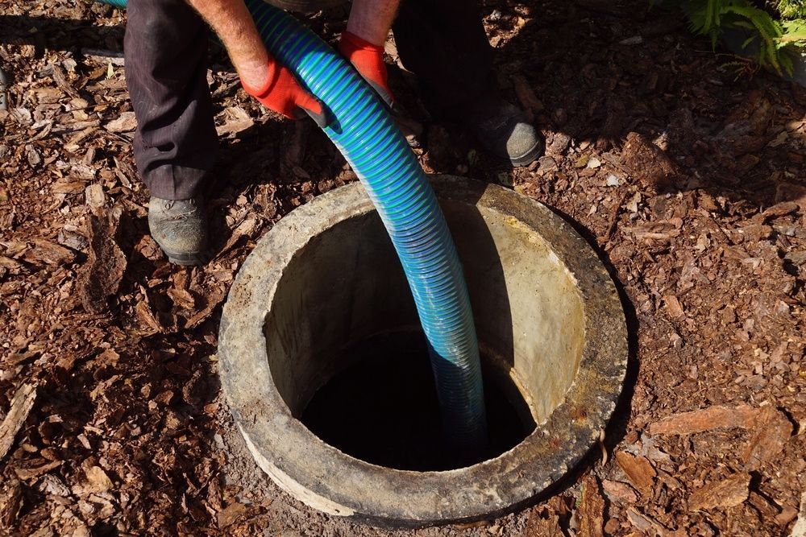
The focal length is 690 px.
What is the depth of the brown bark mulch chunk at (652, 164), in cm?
296.9
